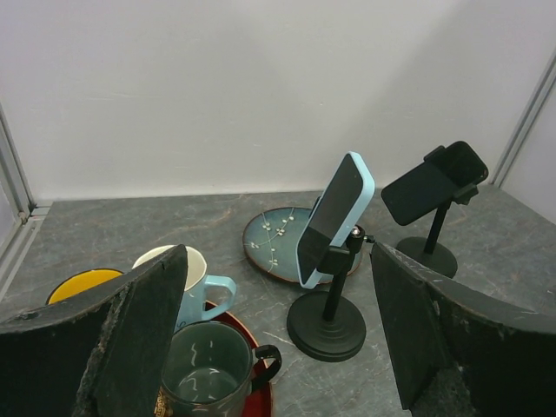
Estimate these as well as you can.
**How far away from the viewer does the surface at column 392, row 262 sit? I need it in cm.**
12.0 cm.

**Depth to the surface at column 340, row 28, please. I need it in cm.**
66.0 cm.

**Which one is more in the foreground, the surface at column 364, row 221 or the surface at column 183, row 349?**
The surface at column 183, row 349.

**So how far away from us is the surface at column 59, row 126 in this picture? I need it in cm.**
62.6 cm.

